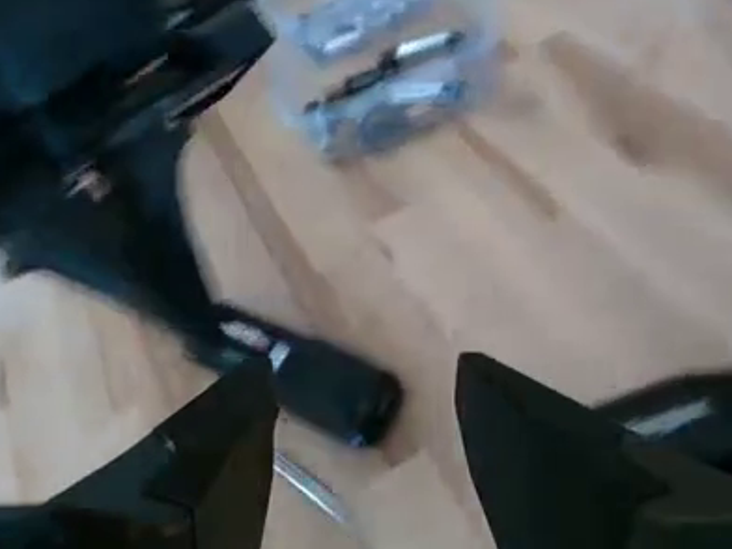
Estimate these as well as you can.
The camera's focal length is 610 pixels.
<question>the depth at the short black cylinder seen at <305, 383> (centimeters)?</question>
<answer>About 30.0 cm from the camera.</answer>
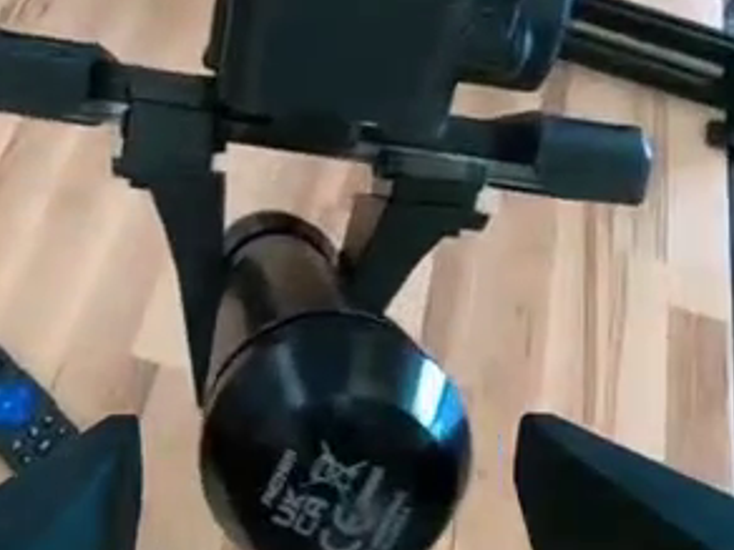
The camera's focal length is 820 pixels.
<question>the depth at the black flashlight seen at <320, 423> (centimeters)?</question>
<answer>About 12.1 cm from the camera.</answer>
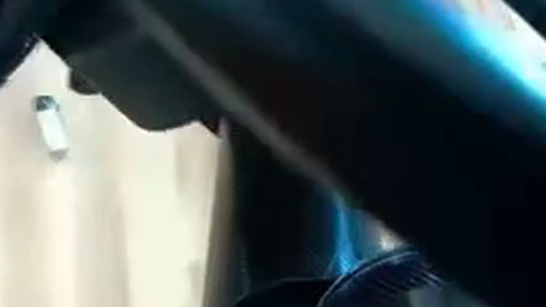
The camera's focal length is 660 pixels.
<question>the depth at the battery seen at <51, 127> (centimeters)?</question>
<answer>About 51.3 cm from the camera.</answer>
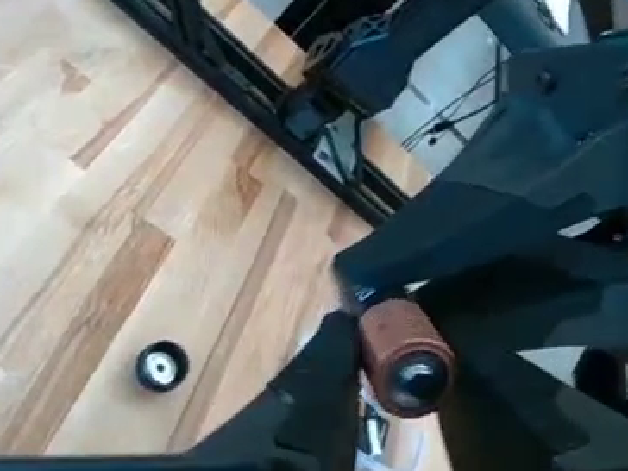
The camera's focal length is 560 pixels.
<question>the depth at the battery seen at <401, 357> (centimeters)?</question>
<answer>About 8.4 cm from the camera.</answer>
